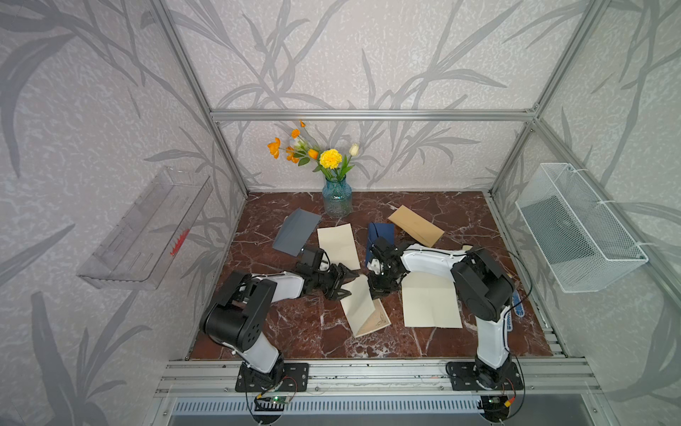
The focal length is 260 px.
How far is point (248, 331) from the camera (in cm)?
45.5
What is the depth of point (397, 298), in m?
0.91
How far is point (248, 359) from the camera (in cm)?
55.8
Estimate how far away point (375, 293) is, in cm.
82.6
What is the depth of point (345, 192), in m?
1.06
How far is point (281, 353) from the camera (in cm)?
66.7
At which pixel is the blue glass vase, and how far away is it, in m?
(336, 195), 1.050 m
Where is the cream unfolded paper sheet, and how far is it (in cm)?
(432, 306), 88.9 cm
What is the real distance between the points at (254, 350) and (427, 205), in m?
0.89
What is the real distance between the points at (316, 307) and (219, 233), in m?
0.52
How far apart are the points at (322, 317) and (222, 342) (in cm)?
43.5
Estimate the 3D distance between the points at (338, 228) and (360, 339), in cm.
44.4
